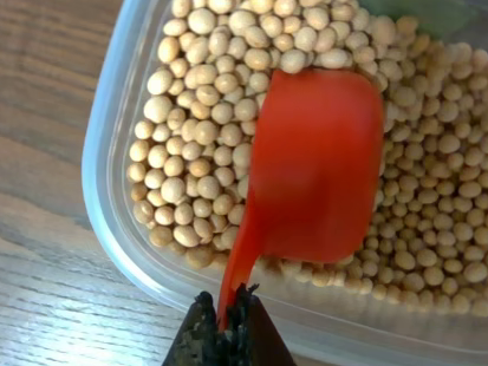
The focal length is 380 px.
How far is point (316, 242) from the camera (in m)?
0.114
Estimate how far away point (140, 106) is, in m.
0.113
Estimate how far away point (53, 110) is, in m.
0.177
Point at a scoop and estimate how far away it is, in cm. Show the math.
Location: (318, 138)
Endpoints: (248, 191), (370, 218)
Span in the image = √((370 − 248)² + (218 − 191)²) = 125 px
Real span ≈ 3.7 cm
Distance from the camera = focal length × real span / span in the image = 380 × 3.7 / 125 = 11.2 cm
